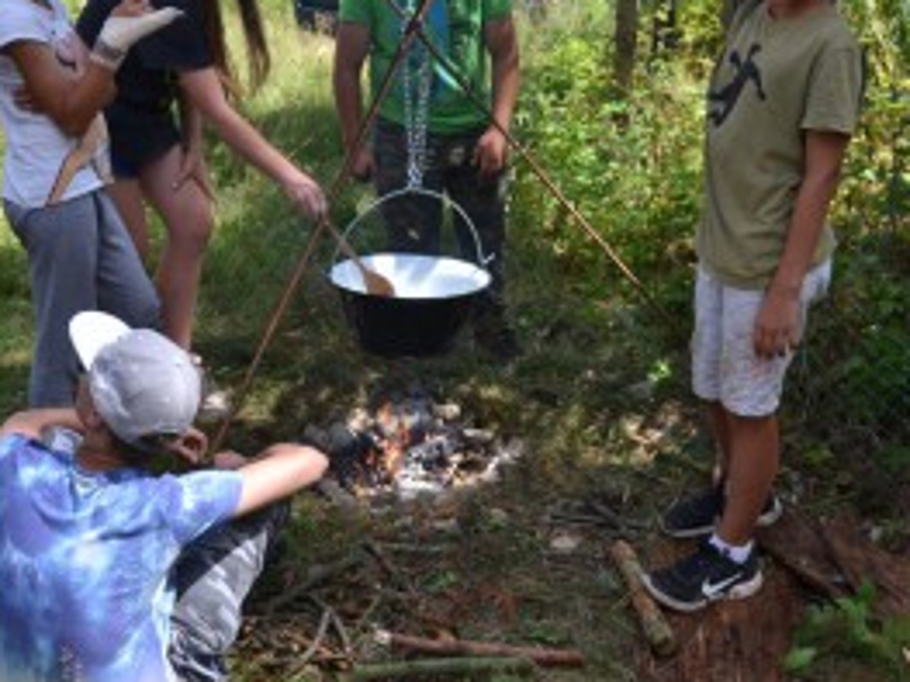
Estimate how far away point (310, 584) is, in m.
3.389
